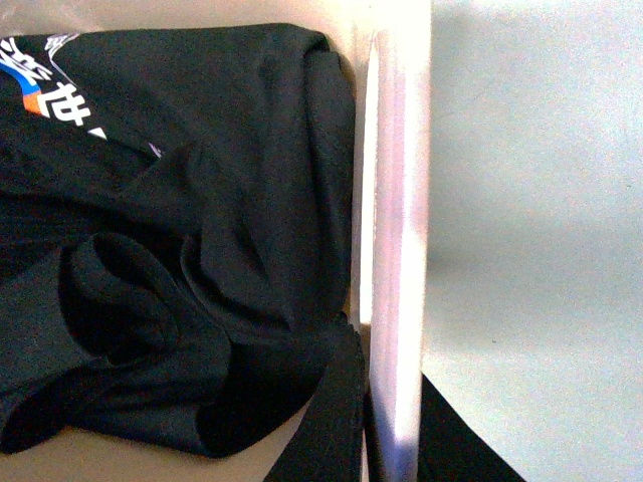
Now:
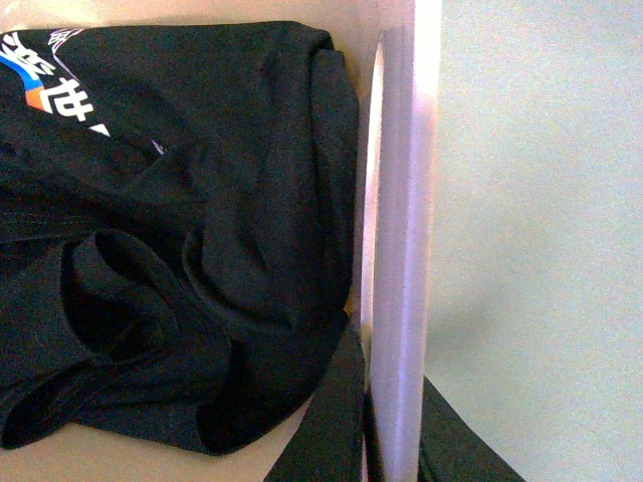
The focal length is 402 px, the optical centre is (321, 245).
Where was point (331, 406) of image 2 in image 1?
on the gripper
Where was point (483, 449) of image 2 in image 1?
on the gripper
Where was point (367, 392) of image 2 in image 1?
on the gripper
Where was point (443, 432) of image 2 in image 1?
on the gripper
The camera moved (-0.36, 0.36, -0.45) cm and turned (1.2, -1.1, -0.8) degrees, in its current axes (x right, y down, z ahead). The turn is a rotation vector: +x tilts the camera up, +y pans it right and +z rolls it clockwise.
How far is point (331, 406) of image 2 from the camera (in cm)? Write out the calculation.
Match in image 1: it moves with the camera, so can't triangulate
Estimated depth ≈ 7.2 cm
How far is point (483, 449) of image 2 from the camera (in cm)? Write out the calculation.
Match in image 1: it moves with the camera, so can't triangulate
Estimated depth ≈ 6.2 cm
